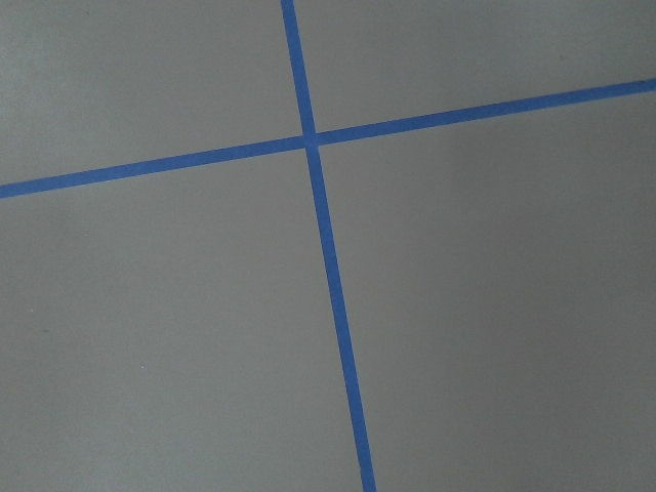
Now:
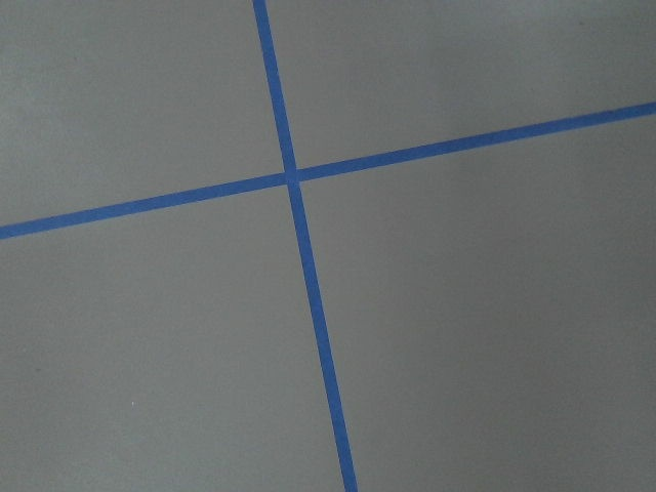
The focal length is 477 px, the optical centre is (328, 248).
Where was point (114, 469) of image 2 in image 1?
[121, 436]
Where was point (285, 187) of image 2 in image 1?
[303, 150]
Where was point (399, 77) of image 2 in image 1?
[423, 39]
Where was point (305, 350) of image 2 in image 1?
[320, 319]
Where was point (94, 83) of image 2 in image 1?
[107, 38]
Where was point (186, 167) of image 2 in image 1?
[200, 127]
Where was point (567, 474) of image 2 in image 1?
[584, 451]
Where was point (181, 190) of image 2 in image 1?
[196, 151]
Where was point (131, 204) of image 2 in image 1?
[144, 164]
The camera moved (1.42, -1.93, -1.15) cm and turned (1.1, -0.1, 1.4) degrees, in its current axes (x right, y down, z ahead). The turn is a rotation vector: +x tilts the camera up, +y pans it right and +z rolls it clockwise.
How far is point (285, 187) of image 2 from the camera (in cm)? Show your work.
In image 1: (303, 150)
Lens distortion: small
Corrected for the turn = (303, 150) rotated by (-1.1, 0.1, -1.4) degrees = (302, 160)
Disparity in y = 160 - 187 = -27 px
Pixels from centre = 160 - 248 = -88 px
Depth = (focal length * move down - pixels from centre * move ahead) / disparity = (477 * (-1.93) - (-88) * (-1.15)) / (-27) = (-920.61 - 101.2) / (-27) = -1021.81 / (-27) = 37.8 cm
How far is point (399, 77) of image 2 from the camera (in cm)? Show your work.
In image 1: (423, 39)
Lens distortion: small
Corrected for the turn = (423, 39) rotated by (-1.1, 0.1, -1.4) degrees = (418, 48)
Disparity in y = 48 - 77 = -29 px
Pixels from centre = 48 - 248 = -200 px
Depth = (focal length * move down - pixels from centre * move ahead) / disparity = (477 * (-1.93) - (-200) * (-1.15)) / (-29) = (-920.61 - 230) / (-29) = -1150.61 / (-29) = 39.7 cm
